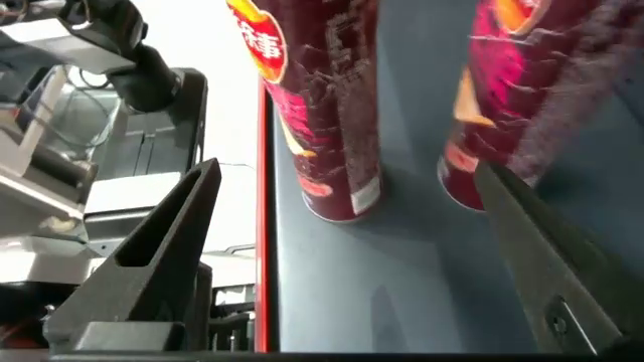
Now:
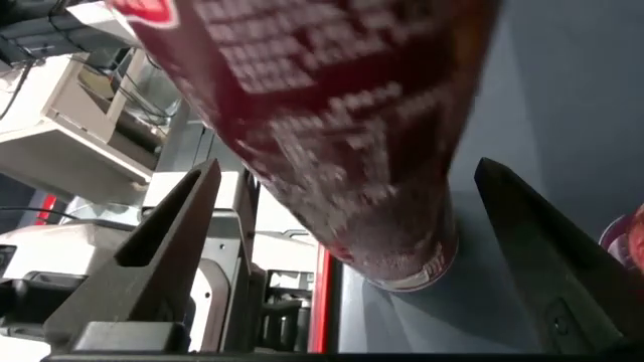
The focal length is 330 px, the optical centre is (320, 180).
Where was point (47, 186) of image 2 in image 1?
out of view
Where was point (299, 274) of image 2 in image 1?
[244, 287]
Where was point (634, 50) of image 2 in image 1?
[454, 48]
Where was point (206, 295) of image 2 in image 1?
hidden
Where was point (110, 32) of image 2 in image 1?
[45, 50]
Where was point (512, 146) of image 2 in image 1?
[387, 112]
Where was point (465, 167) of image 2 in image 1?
hidden
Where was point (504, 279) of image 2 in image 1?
[389, 197]
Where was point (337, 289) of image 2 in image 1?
[274, 228]
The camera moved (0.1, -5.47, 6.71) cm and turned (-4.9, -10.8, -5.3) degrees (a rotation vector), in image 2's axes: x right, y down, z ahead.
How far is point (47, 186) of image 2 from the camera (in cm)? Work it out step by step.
In image 1: out of view, so can't triangulate
Depth by eye: about 117.6 cm
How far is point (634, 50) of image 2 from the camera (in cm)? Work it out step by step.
In image 1: (454, 48)
Lens distortion: small
Corrected for the turn = (454, 48) rotated by (4.9, 10.8, 5.3) degrees = (557, 15)
Parallax in x = 557 - 634 = -77 px
Pixels from centre = 557 - 320 = 237 px
Depth = (focal length * move right - pixels from centre * move ahead) / parallax = (330 * 0.1 - 237 * 6.71) / (-77) = (33 - 1590.27) / (-77) = -1557.27 / (-77) = 20.2 cm
